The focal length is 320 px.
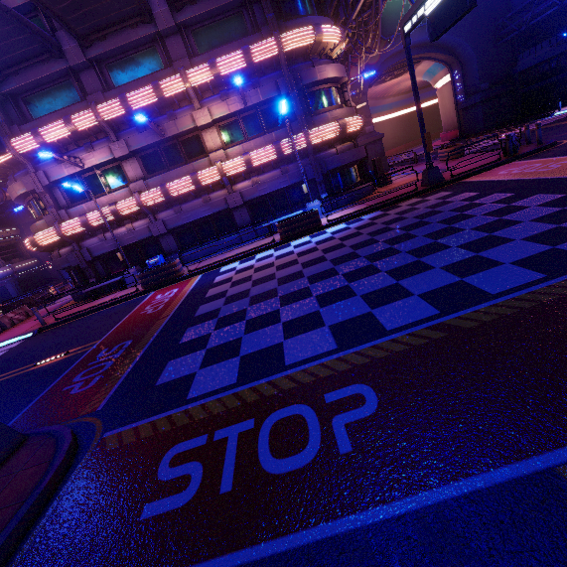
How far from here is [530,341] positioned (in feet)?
12.8

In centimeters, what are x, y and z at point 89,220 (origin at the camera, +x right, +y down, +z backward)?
(-1113, -358, -1860)

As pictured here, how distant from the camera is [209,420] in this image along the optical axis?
15.4ft

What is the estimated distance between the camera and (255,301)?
918 centimetres

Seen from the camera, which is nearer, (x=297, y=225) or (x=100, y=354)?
(x=100, y=354)

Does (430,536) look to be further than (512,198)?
No

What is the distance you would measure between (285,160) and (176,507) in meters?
18.5

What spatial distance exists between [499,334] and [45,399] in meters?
9.64

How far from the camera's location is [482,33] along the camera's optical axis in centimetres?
3651

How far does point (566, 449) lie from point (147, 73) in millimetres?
22461

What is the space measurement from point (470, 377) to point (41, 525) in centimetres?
555

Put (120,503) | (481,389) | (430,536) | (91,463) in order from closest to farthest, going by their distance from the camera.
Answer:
(430,536) < (481,389) < (120,503) < (91,463)

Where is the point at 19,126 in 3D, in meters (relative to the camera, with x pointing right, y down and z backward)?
(-14.40, -8.54, -17.85)

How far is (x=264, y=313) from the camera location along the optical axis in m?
8.04

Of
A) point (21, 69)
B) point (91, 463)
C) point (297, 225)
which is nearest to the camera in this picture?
point (91, 463)

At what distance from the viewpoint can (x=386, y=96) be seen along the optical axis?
65.8 metres

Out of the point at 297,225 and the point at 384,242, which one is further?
the point at 297,225

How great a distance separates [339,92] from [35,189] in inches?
749

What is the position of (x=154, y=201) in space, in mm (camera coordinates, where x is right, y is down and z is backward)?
(-7416, -4729, -18569)

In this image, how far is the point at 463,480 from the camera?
8.75ft

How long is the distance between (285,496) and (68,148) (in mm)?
21833

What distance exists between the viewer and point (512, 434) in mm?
2887

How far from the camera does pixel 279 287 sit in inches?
379
